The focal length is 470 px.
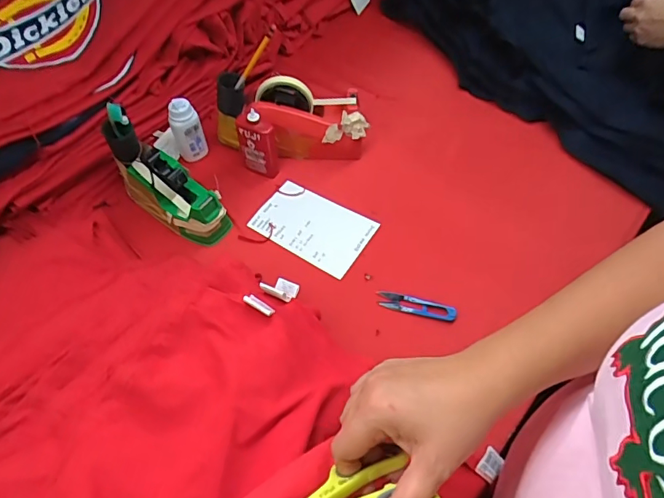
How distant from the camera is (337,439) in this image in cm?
34.8

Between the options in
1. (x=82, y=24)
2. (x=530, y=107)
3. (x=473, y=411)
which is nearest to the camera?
(x=473, y=411)

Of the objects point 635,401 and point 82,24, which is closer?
point 635,401

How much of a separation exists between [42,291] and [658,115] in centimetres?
93.6

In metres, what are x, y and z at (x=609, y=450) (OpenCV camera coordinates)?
(0.153, 0.111, 0.259)

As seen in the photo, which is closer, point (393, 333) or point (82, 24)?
point (393, 333)

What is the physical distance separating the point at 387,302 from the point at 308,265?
0.120 metres

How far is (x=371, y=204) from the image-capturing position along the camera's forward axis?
2.342 feet

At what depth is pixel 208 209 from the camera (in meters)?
0.629

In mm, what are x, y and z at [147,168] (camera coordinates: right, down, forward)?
(-246, -108, 627)

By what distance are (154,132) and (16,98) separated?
18.3 centimetres

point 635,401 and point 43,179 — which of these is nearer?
point 635,401

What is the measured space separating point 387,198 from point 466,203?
0.425 ft

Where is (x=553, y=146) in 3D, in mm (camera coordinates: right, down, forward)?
(369, -171, 782)

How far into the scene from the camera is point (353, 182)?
2.412 ft

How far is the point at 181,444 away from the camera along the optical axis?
0.440 metres

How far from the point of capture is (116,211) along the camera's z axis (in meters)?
0.703

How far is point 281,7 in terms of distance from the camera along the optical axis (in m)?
0.816

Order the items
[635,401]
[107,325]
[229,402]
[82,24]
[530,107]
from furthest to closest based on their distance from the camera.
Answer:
1. [530,107]
2. [82,24]
3. [107,325]
4. [229,402]
5. [635,401]

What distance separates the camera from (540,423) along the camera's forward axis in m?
0.398

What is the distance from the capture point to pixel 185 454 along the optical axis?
436 millimetres

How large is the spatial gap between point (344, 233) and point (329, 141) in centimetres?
15.3

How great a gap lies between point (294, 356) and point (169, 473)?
0.158m
